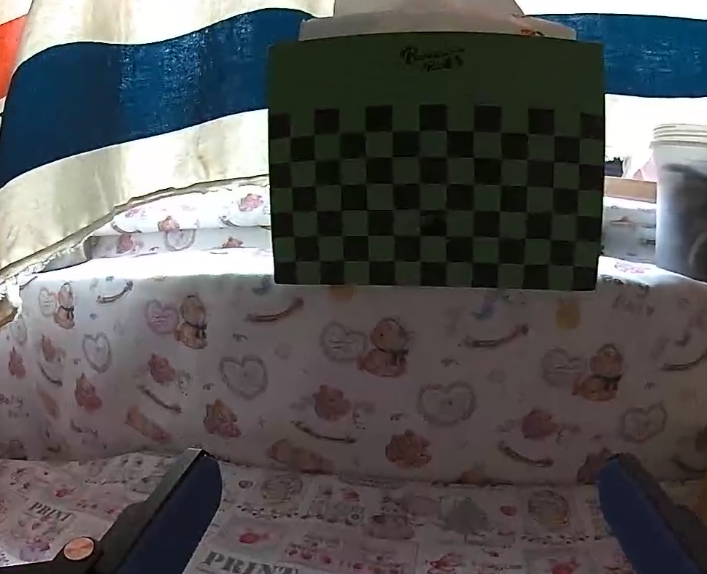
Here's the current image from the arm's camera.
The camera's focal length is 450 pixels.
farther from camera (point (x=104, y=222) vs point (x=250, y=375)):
point (x=250, y=375)
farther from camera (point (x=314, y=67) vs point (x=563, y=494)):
point (x=563, y=494)
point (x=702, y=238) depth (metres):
0.223
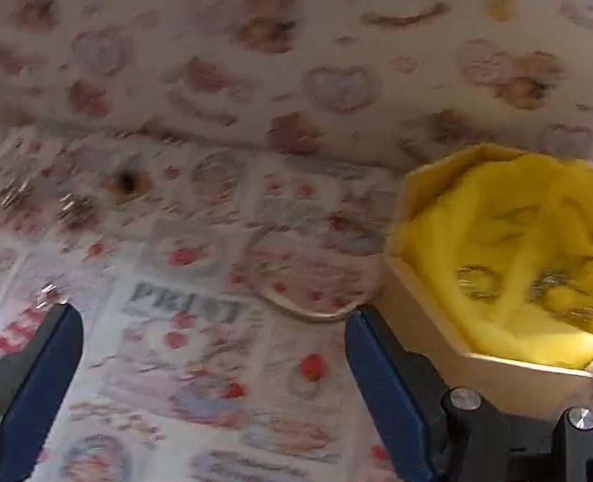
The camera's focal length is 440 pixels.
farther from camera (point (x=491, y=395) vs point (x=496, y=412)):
point (x=491, y=395)
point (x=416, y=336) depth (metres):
0.165
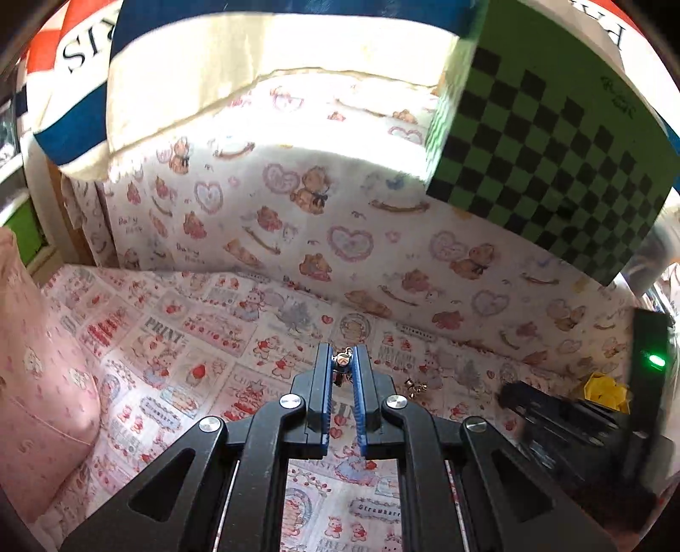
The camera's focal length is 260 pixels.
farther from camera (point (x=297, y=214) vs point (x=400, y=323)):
point (x=400, y=323)
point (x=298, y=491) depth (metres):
0.129
